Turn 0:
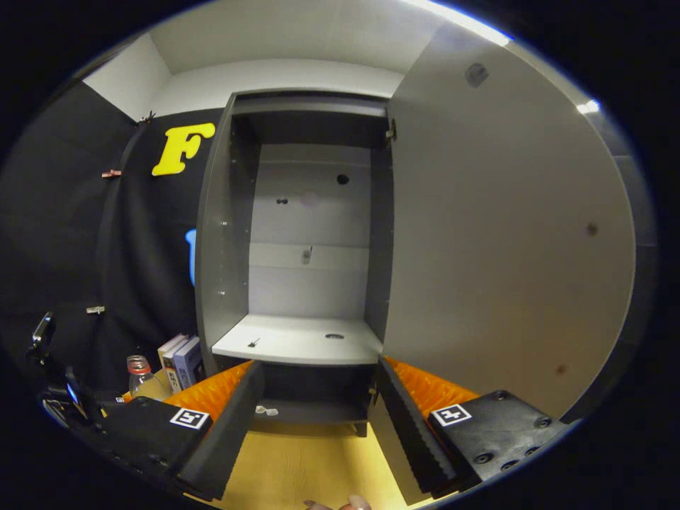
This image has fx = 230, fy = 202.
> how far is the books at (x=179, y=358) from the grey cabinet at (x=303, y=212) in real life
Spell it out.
Fifty-two centimetres.
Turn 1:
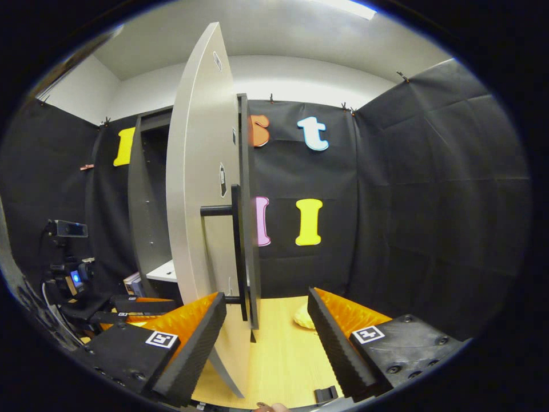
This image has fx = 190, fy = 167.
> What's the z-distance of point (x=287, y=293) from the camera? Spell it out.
One hundred centimetres.
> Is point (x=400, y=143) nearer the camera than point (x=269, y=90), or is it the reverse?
Point (x=400, y=143).
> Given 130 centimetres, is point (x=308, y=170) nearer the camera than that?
Yes.
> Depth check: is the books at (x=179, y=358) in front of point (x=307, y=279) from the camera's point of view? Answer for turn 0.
Yes.
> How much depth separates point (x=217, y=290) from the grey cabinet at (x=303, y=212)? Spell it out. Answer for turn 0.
Twenty-four centimetres.
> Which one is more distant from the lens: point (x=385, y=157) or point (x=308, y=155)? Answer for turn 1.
Point (x=308, y=155).
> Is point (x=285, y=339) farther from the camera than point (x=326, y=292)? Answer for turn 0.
No.
